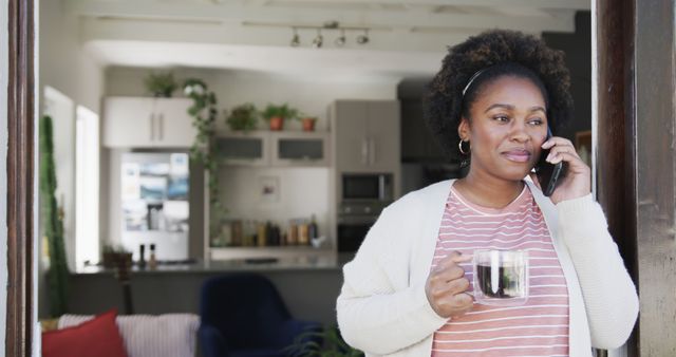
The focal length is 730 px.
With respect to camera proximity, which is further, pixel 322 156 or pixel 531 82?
pixel 322 156

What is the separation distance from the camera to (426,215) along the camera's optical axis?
1353 mm

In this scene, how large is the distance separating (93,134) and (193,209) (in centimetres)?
120

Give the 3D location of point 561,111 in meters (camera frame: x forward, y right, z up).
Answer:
(1.45, 0.44, 0.13)

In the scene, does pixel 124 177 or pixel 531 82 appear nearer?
pixel 531 82

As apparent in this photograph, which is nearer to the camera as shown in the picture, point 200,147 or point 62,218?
point 62,218

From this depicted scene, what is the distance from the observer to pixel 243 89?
25.4ft

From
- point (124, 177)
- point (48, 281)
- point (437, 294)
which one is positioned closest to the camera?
point (437, 294)

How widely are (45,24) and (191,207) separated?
281cm

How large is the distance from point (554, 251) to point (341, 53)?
17.2 ft

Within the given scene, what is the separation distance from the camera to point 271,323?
4.70 meters

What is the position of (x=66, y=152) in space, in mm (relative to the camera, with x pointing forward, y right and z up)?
(5602, -2089, 199)

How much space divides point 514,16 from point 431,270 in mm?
5051

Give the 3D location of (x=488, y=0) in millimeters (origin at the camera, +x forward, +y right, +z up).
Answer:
(5098, 1052, 1244)

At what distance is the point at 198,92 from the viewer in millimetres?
7023

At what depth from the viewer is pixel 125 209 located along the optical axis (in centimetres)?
677

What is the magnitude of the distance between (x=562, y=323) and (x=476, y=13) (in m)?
5.17

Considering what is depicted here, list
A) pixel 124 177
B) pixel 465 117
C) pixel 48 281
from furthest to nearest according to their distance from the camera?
pixel 124 177 → pixel 48 281 → pixel 465 117

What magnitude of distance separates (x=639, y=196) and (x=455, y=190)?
0.33 metres

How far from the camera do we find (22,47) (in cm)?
132

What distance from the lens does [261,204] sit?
7.91 m

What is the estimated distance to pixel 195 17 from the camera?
5.46m

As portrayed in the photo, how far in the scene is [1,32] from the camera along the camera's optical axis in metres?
1.30
